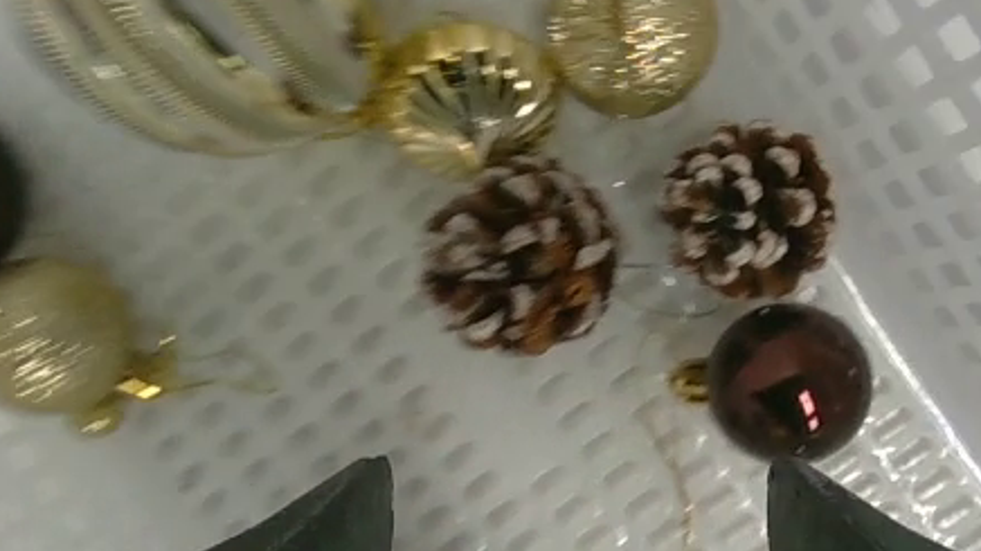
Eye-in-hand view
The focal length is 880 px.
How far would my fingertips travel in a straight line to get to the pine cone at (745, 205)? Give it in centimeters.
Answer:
7.0
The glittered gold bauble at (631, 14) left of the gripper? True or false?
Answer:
False
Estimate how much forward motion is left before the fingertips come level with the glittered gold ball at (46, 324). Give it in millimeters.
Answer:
54
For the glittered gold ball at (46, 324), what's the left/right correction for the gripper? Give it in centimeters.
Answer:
left by 12.1
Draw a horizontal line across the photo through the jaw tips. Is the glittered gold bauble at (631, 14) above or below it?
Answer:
Above
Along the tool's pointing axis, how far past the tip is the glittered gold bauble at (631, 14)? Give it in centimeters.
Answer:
9.0
